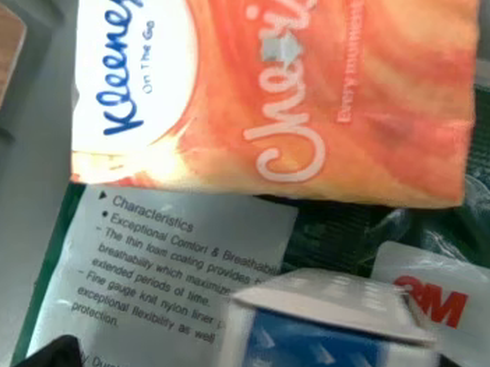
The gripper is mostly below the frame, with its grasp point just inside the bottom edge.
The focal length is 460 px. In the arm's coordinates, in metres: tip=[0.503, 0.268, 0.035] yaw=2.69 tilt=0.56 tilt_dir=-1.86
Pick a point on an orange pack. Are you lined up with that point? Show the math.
Orange pack: at (275, 62)
Where the gripper would land: (230, 357)
Offset right in the picture ≈ 0.009 m
Offset up in the picture ≈ 0.057 m
Picture right, in the arm's axes = (cos(yaw), sin(yaw)) = (cos(2.69), sin(2.69)) = (-0.900, 0.436)
Picture up, in the arm's axes = (-sin(yaw), cos(yaw)) = (-0.436, -0.900)
Move = offset right × picture right + offset up × picture up = 0.009 × (-0.900, 0.436) + 0.057 × (-0.436, -0.900) = (-0.033, -0.047) m
New position = tip + move = (0.503, 0.268) + (-0.033, -0.047) = (0.470, 0.221) m
Distance to move = √((-0.033)² + (-0.047)²) = 0.057 m
Lined up (within 0.02 m)? 0.057 ≥ 0.02, so no
